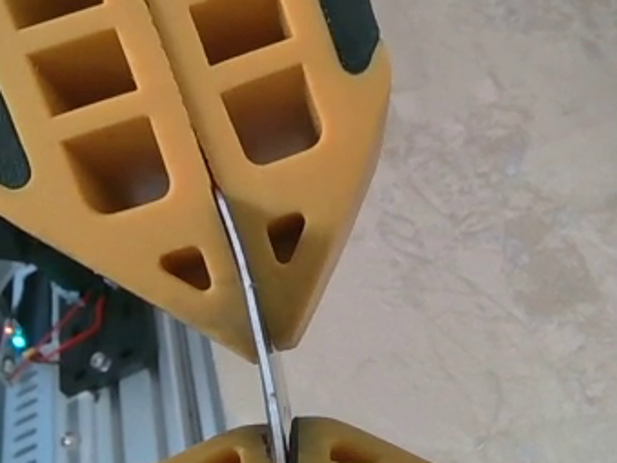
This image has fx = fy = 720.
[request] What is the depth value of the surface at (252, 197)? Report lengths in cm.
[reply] 8.7 centimeters
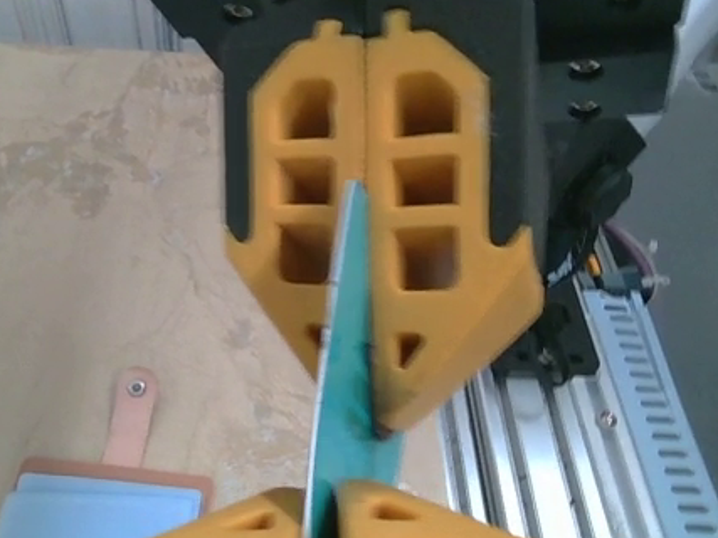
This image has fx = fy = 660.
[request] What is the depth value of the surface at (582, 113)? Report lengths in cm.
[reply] 15.5 centimeters
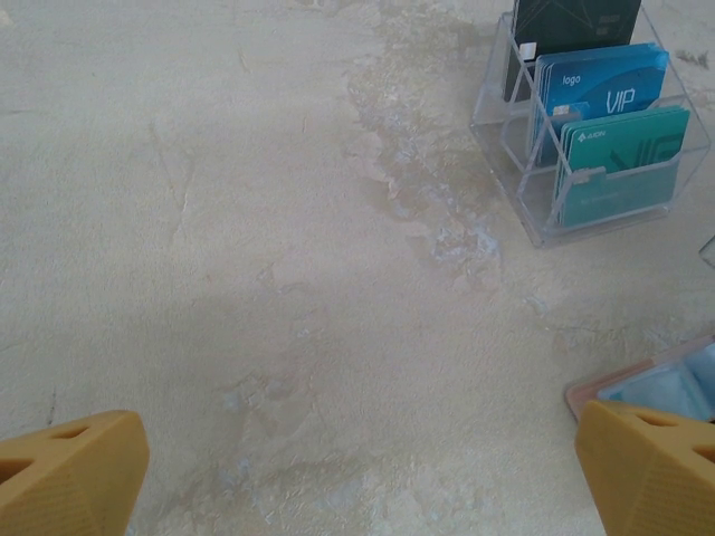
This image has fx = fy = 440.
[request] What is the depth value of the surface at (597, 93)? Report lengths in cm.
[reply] 24.4 centimeters
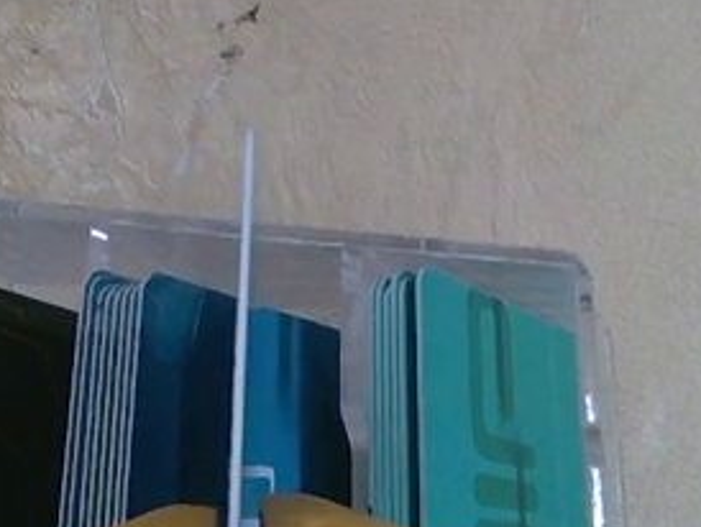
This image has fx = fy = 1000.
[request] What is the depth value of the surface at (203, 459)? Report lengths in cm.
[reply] 12.4 centimeters
